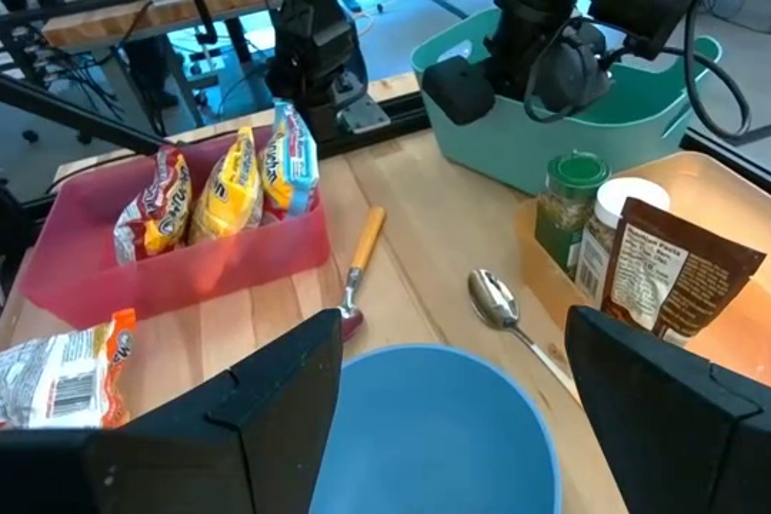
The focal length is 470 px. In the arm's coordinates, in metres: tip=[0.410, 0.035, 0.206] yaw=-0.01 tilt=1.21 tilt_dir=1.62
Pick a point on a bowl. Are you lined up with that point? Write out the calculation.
Bowl: pixel (440, 443)
Going straight down, the gripper lands: below the picture
Offset right in the picture ≈ -0.031 m
Offset up in the picture ≈ 0.070 m
Picture right, in the arm's axes = (cos(yaw), sin(yaw)) = (cos(-0.01), sin(-0.01)) = (1.000, -0.010)
Picture up, in the arm's axes = (-sin(yaw), cos(yaw)) = (0.010, 1.000)
Move = offset right × picture right + offset up × picture up = -0.031 × (1.000, -0.010) + 0.070 × (0.010, 1.000) = (-0.030, 0.070) m
Target = tip + move = (0.410, 0.035) + (-0.030, 0.070) = (0.380, 0.105) m
Distance to move = √((-0.030)² + 0.070²) = 0.076 m
Lined up (within 0.02 m)? 0.076 ≥ 0.02, so no
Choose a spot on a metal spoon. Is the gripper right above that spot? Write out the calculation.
Metal spoon: pixel (490, 294)
Going straight down, the gripper lands: below the picture
Offset right in the picture ≈ 0.013 m
Offset up in the picture ≈ 0.188 m
Picture right, in the arm's axes = (cos(yaw), sin(yaw)) = (cos(-0.01), sin(-0.01)) = (1.000, -0.010)
Picture up, in the arm's axes = (-sin(yaw), cos(yaw)) = (0.010, 1.000)
Move = offset right × picture right + offset up × picture up = 0.013 × (1.000, -0.010) + 0.188 × (0.010, 1.000) = (0.015, 0.188) m
Target = tip + move = (0.410, 0.035) + (0.015, 0.188) = (0.425, 0.223) m
Distance to move = √(0.015² + 0.188²) = 0.189 m
Lined up (within 0.02 m)? 0.189 ≥ 0.02, so no
